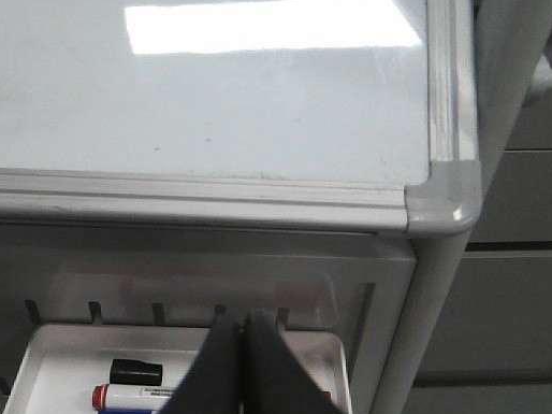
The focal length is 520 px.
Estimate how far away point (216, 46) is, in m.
0.24
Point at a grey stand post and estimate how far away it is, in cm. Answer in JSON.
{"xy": [432, 319], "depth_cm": 31.3}
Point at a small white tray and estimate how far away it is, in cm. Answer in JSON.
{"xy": [57, 340], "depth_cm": 34.5}
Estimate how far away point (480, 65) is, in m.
0.23
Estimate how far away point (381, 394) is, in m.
0.36
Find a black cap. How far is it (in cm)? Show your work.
Position in the image: (136, 372)
Edge pixels: (110, 371), (162, 373)
Apparent span = √((162 - 110)² + (373 - 371)²) = 52 px
Real span ≈ 3.3 cm
Distance = focal length · real span / apparent span = 520 · 3.3 / 52 = 33.0 cm
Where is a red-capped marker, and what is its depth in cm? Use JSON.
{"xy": [136, 397], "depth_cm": 32.3}
